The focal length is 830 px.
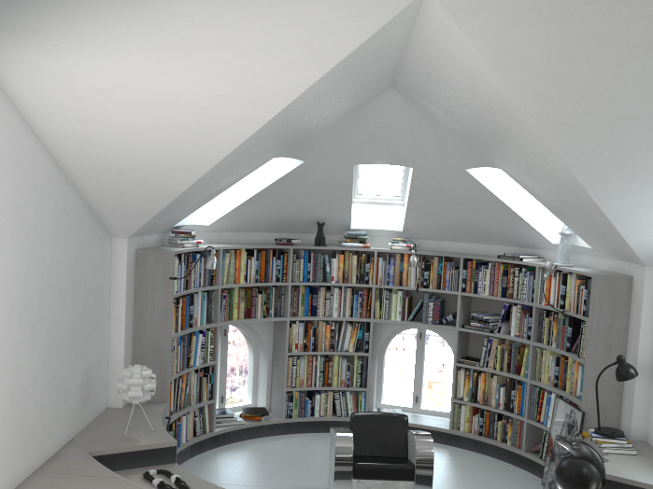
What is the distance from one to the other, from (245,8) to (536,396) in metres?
5.54

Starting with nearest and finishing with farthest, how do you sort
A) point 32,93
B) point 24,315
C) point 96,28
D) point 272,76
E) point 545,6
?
point 545,6, point 96,28, point 272,76, point 32,93, point 24,315

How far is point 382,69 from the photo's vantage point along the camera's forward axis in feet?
18.2

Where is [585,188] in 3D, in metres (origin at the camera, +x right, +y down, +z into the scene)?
(1.71, -0.37, 5.51)

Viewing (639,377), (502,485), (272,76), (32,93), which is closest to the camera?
(272,76)

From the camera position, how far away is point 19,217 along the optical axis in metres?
5.03

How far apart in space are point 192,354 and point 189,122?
346cm

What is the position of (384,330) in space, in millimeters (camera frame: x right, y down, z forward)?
(655, 980, 9371)

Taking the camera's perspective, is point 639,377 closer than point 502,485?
Yes

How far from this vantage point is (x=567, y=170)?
5.32 meters

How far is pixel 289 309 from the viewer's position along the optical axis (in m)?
8.81

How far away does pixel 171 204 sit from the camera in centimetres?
637

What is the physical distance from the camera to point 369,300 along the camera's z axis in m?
9.09

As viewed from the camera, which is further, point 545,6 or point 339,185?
point 339,185

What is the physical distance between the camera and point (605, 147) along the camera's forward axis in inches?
195

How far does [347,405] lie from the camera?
911 centimetres

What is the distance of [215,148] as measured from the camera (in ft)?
17.3

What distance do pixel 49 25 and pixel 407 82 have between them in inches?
117

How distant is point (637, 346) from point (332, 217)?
3426 millimetres

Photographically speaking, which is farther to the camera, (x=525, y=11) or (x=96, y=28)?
(x=96, y=28)

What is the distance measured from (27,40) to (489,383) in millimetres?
5946

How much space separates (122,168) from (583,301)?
167 inches

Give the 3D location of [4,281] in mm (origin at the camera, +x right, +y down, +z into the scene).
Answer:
(-1900, 218, 4848)
